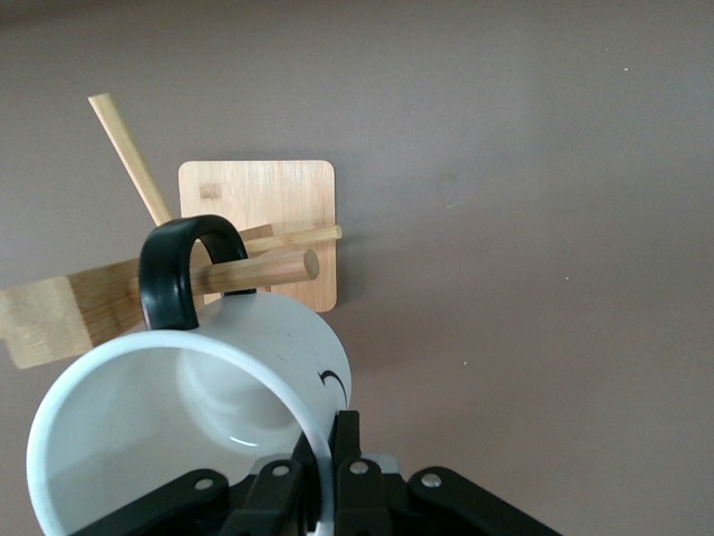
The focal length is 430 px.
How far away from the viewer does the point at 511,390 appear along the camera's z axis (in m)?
0.497

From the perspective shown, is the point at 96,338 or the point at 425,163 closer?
the point at 96,338

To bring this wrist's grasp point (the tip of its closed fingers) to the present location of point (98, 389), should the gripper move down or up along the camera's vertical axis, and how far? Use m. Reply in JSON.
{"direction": "up", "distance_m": 0.025}

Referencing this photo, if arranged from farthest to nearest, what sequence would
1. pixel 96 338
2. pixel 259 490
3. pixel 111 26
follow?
pixel 111 26 → pixel 96 338 → pixel 259 490

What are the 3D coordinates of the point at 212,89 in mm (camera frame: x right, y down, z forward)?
(-151, -186, 438)

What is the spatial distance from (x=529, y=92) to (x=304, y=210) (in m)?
0.263

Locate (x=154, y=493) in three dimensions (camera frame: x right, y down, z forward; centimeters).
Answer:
(-5.2, 5.5, 10.7)

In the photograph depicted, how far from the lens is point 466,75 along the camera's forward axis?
0.440 meters

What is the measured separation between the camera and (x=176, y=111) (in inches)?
17.34

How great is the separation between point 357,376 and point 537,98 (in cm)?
35.4

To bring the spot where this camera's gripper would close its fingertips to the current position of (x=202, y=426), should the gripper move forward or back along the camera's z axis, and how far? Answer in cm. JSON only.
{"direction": "forward", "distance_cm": 2.0}

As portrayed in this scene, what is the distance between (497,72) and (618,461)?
1.543ft

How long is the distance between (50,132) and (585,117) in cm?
55.4

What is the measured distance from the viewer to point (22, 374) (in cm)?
48.3

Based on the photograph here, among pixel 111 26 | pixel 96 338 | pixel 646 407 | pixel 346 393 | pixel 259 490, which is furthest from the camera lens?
pixel 646 407

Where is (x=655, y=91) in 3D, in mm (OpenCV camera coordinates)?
(307, -189, 446)

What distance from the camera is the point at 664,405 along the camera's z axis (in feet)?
1.653

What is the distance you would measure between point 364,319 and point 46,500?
0.366m

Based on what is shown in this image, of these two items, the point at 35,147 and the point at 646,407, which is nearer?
the point at 35,147

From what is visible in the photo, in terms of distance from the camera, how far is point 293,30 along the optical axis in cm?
43.0

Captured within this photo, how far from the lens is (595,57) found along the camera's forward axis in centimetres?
43.9

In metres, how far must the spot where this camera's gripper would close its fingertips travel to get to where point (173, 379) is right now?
0.070

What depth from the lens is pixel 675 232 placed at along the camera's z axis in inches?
18.51

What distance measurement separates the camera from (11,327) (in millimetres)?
129

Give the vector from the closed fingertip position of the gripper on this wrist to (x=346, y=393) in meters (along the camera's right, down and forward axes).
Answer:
(0.005, -0.015, 0.004)

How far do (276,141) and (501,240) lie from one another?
10.30 inches

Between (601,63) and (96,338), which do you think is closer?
(96,338)
